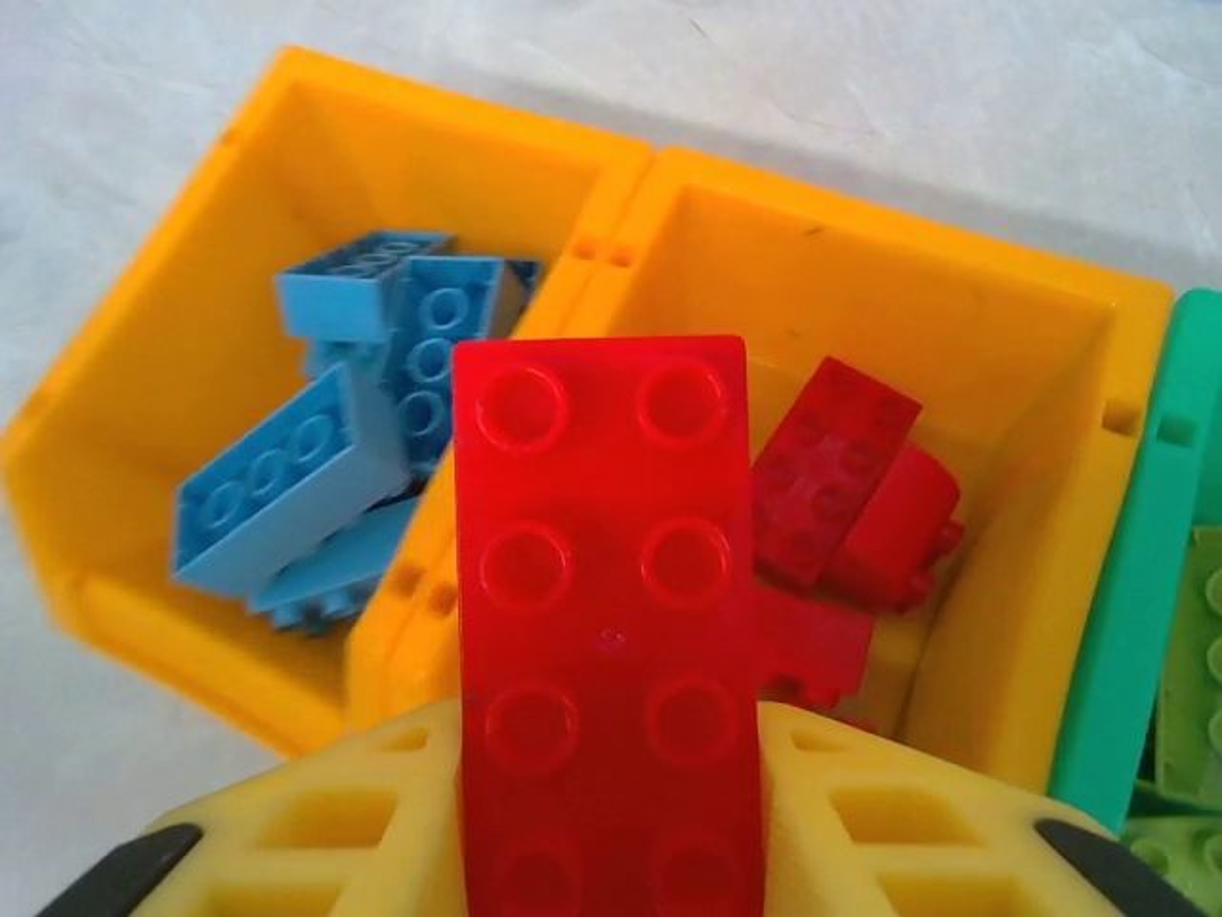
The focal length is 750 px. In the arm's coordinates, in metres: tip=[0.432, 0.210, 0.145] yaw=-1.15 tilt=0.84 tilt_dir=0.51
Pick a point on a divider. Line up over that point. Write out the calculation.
Divider: at (642, 211)
Going straight down, the gripper lands at: (614, 744)
Error right in the image ≈ 0.004 m
Error up in the image ≈ 0.122 m
Image right, in the arm's axes = (cos(yaw), sin(yaw)) = (cos(-1.15), sin(-1.15)) = (0.408, -0.913)
Image up, in the arm's axes = (-sin(yaw), cos(yaw)) = (0.913, 0.408)
Move = error right × image right + error up × image up = 0.004 × (0.408, -0.913) + 0.122 × (0.913, 0.408) = (0.113, 0.046) m
Target = tip + move = (0.432, 0.210) + (0.113, 0.046) = (0.545, 0.256) m
Distance to move = √(0.113² + 0.046²) = 0.122 m
Already lined up (within 0.02 m)? 0.122 ≥ 0.02, so no
